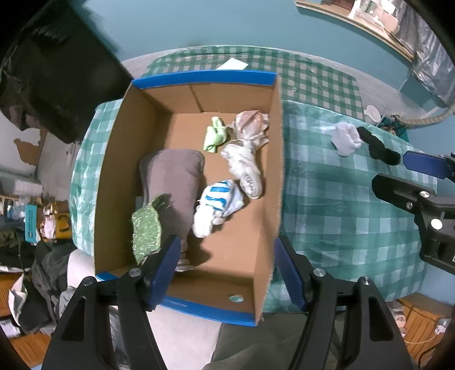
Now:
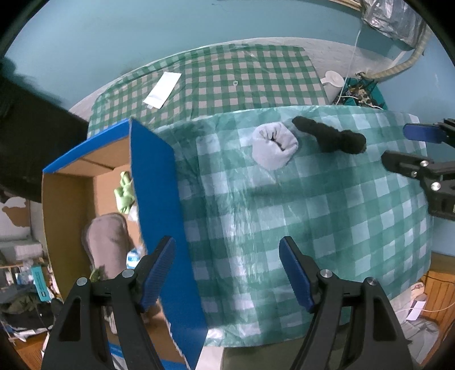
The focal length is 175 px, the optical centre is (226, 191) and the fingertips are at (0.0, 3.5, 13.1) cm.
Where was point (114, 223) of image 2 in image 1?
[193, 158]
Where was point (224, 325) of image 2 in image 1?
[271, 283]
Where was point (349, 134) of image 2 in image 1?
[390, 151]
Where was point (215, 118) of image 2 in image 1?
[305, 106]
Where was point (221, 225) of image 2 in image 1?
[298, 185]
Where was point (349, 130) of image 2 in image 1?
[389, 149]
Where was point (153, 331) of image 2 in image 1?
[194, 281]
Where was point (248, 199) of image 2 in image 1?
[320, 172]
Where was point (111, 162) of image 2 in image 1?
[207, 105]
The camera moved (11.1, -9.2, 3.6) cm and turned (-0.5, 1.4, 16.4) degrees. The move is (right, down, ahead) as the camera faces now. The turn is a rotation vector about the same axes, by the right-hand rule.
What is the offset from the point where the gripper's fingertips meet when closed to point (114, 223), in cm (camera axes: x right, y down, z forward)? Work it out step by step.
Match in image 1: (193, 158)
Lens distortion: too large to triangulate
Depth ≈ 24.3 cm
Right of the camera ≈ -18.6 cm
Down from the camera ≈ 5.3 cm
From the fingertips = (right, down, depth) − fingertips = (-18.6, 5.3, 24.3) − (0.0, 3.5, 13.1) = (-18.6, 1.8, 11.2) cm
Would closing now pinch that exact spot? no
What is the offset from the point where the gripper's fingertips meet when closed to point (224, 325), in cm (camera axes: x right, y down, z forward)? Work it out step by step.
Match in image 1: (271, 283)
Lens distortion: too large to triangulate
Depth ≈ 22.4 cm
Right of the camera ≈ -0.2 cm
Down from the camera ≈ 21.8 cm
From the fingertips = (right, down, depth) − fingertips = (-0.2, 21.8, 22.4) − (0.0, 3.5, 13.1) = (-0.2, 18.3, 9.3) cm
Would closing now pinch that exact spot? no
